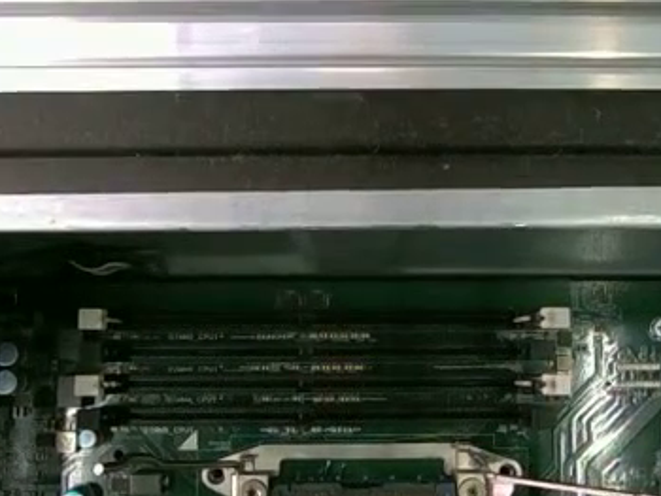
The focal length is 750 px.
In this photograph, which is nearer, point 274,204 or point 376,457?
point 274,204

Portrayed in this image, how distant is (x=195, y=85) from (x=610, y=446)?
19.3 centimetres

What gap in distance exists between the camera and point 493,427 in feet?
0.780

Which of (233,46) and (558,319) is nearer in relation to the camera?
(558,319)

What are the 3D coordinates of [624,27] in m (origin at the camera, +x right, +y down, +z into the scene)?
(0.109, -0.081, 0.280)

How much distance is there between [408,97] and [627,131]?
0.095ft

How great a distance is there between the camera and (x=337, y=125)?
0.327 ft

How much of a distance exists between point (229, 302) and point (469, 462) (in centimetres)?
9.4

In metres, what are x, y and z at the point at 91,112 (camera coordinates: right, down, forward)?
(-0.031, -0.018, 0.100)

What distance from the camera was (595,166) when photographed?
9.9cm

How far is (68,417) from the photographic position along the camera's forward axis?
9.50 inches

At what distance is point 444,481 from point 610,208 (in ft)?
0.519

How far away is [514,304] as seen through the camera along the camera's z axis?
243mm

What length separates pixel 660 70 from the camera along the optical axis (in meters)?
0.278

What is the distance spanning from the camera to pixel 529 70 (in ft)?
0.914

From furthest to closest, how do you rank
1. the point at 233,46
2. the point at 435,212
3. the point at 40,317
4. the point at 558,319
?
the point at 233,46, the point at 40,317, the point at 558,319, the point at 435,212

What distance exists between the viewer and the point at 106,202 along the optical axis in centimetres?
9.9

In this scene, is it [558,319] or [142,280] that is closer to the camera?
[558,319]

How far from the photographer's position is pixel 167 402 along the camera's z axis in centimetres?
24.1

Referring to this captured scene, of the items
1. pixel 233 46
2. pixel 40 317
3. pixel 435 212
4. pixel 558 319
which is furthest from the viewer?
pixel 233 46

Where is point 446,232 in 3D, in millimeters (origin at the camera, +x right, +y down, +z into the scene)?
(16, -2, 103)

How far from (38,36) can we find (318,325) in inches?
6.02

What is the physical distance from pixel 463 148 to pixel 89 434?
0.178 m
